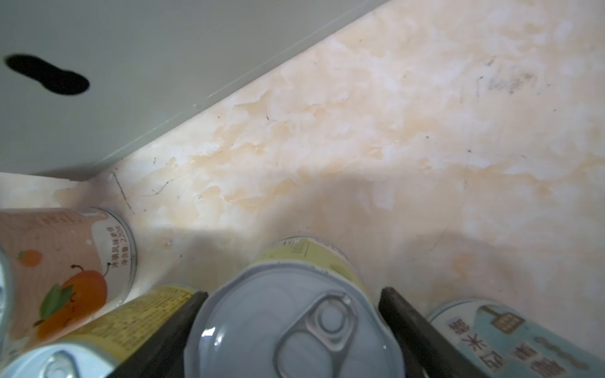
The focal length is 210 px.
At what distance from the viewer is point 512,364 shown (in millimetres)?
84

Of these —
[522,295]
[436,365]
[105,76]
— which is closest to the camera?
[436,365]

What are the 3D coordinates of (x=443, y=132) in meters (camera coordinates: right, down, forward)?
(0.091, -0.027, 0.129)

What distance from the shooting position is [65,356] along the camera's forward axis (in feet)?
0.27

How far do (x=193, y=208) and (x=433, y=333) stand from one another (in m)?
0.14

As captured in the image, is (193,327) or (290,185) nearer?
(193,327)

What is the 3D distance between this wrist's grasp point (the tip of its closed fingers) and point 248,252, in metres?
0.05

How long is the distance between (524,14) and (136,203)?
277 mm

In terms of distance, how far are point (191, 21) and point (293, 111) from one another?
7.0 cm

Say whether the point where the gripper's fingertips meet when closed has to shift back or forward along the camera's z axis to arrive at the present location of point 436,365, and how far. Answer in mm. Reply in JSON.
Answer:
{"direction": "back", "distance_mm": 34}

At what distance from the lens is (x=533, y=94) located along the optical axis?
0.411 ft

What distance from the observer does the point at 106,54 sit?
88 millimetres

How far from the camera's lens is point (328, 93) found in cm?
14.0

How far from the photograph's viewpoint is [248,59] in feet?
0.42

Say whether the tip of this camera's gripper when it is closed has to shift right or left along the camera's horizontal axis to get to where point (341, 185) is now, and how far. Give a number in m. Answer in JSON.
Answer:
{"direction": "right", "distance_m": 0.031}

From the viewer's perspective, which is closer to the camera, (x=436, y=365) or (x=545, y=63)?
(x=436, y=365)

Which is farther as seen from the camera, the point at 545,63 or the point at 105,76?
the point at 545,63

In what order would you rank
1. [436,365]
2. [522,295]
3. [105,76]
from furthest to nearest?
[522,295] → [105,76] → [436,365]

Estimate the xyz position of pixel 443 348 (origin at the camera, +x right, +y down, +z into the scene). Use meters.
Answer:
(0.043, 0.046, 0.061)

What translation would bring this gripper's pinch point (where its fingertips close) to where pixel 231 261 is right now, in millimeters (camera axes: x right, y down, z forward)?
(-40, -1, 43)

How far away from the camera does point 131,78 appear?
10.2 centimetres

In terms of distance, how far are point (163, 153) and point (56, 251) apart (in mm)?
73

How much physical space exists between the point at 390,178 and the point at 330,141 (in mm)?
43

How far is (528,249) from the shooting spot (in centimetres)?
11.8

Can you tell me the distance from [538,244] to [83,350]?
221mm

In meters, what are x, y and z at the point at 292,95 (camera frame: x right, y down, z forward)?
(-0.001, -0.053, 0.143)

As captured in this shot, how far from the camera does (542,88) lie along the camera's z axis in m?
0.12
